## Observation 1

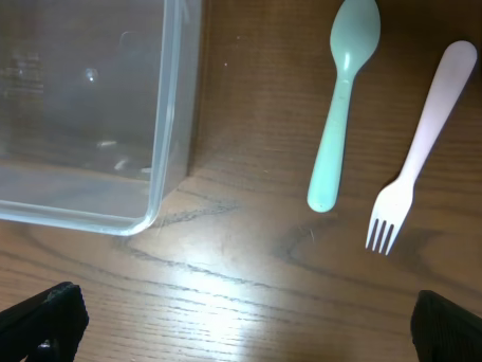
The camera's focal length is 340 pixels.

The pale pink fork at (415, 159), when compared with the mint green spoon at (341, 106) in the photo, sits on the right.
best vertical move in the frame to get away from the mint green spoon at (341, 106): down
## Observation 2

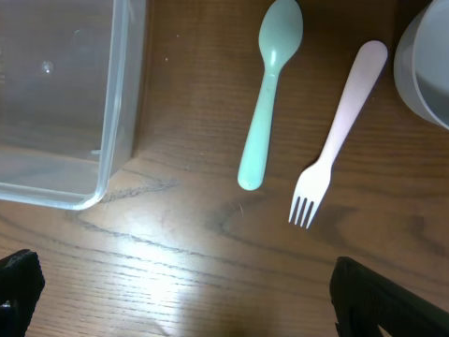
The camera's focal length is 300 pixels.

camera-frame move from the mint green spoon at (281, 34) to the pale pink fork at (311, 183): 3.3 centimetres to the right, 12.0 centimetres down and 2.1 centimetres forward
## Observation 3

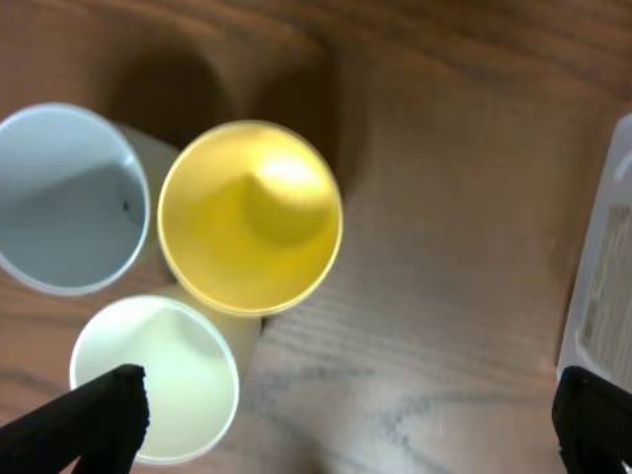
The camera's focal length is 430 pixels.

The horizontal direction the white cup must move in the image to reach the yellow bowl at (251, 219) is right.
